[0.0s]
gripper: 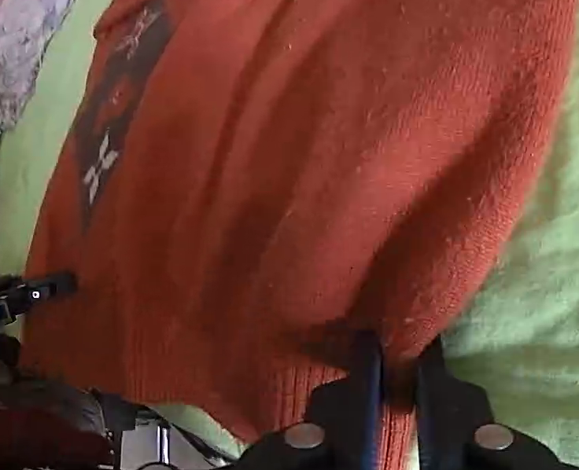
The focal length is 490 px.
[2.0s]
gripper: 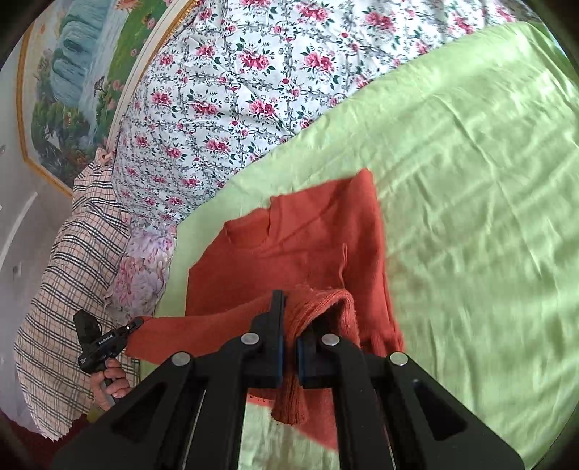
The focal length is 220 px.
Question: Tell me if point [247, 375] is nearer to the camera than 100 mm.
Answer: yes

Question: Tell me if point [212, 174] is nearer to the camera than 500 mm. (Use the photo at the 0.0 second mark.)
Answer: yes

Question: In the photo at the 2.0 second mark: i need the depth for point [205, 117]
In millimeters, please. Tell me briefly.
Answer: Around 400 mm.

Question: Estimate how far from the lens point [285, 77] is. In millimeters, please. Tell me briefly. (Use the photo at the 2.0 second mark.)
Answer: I'd estimate 334 mm.

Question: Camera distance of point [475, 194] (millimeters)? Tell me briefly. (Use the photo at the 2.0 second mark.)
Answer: Maybe 156 mm.

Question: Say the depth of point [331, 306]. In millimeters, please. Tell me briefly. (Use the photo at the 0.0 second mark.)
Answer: Around 127 mm.

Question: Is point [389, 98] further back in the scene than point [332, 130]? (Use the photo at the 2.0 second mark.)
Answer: no

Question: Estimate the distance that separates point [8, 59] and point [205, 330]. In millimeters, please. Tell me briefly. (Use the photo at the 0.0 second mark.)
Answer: My estimate is 740 mm.

